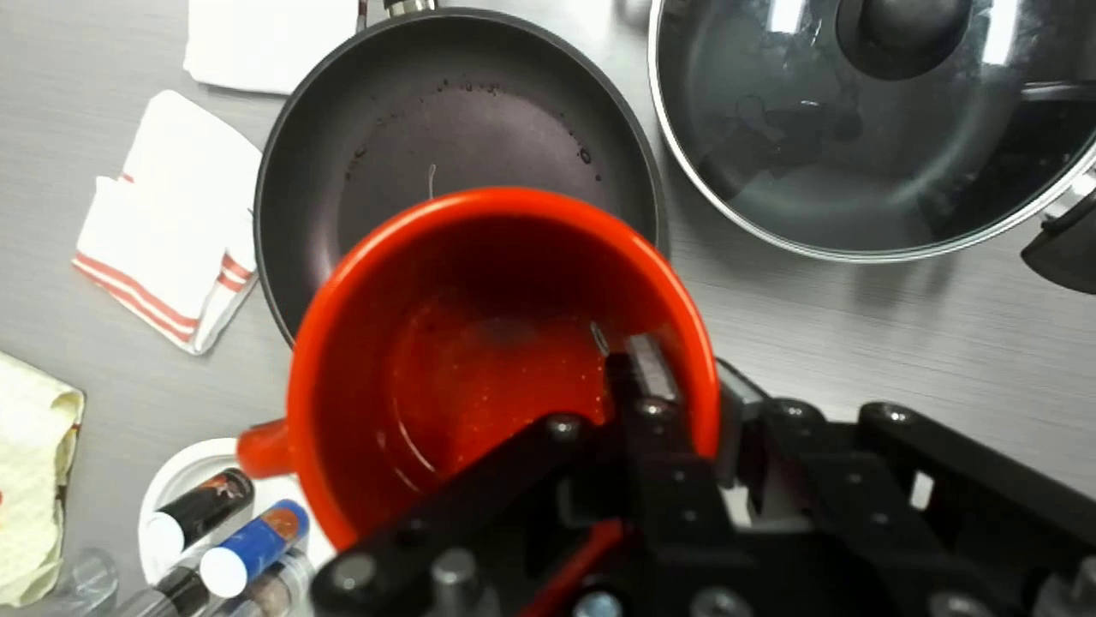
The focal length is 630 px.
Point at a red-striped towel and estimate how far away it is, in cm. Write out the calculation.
Pixel: (162, 240)
Opposite edges: (124, 306), (242, 136)
Apparent size = √((242 - 124)² + (306 - 136)²) = 207 px
Physical size ≈ 19.2 cm
Distance from the camera = focal length × physical size / apparent size = 630 × 19.2 / 207 = 58.4 cm
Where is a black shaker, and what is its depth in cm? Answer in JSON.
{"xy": [205, 506], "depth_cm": 51.7}
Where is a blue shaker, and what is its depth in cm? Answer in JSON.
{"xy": [256, 544], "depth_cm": 48.7}
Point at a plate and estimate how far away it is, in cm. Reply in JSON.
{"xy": [190, 460], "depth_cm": 57.3}
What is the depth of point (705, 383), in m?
0.14
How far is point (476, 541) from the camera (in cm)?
9.1
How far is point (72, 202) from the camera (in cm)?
58.7
